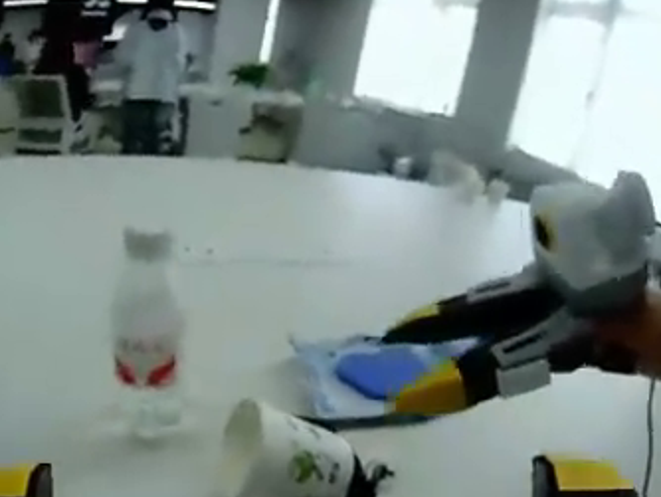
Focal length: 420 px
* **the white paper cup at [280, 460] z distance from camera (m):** 0.25
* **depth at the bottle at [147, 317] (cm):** 26
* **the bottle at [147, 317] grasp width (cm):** 5
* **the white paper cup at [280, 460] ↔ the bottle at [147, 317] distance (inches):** 5
